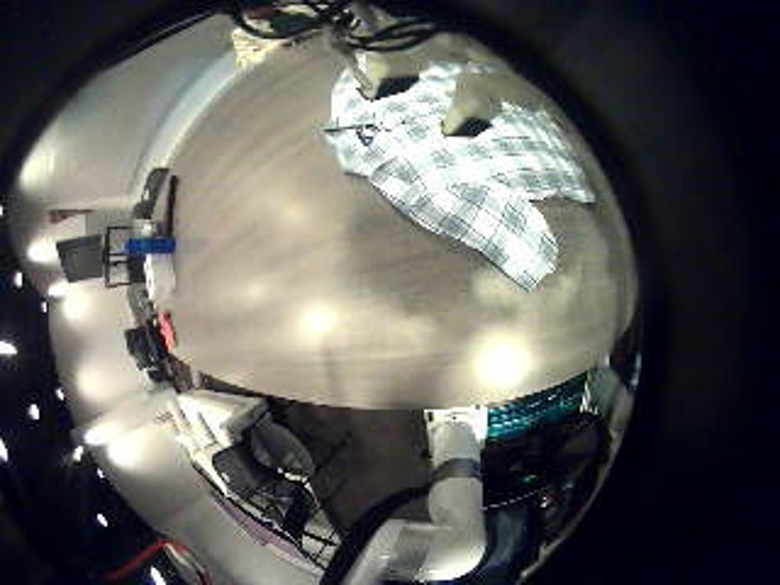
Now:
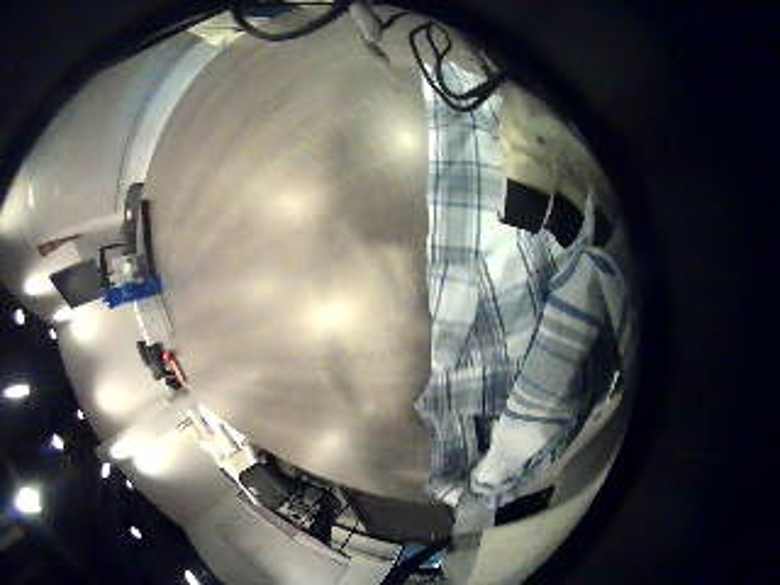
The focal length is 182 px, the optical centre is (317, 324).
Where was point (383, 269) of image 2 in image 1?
[333, 191]
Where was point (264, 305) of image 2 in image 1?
[266, 228]
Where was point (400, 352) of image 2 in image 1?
[343, 232]
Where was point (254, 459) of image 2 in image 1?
[230, 443]
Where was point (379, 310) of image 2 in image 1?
[331, 211]
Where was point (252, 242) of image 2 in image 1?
[265, 191]
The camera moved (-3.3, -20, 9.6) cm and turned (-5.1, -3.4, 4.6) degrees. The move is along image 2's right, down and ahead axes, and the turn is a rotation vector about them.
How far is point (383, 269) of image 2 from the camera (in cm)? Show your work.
Match in image 1: (333, 191)
Lens distortion: too large to triangulate
Depth ≈ 14.3 cm
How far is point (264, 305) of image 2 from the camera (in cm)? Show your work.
Match in image 1: (266, 228)
Lens distortion: too large to triangulate
Depth ≈ 24.0 cm
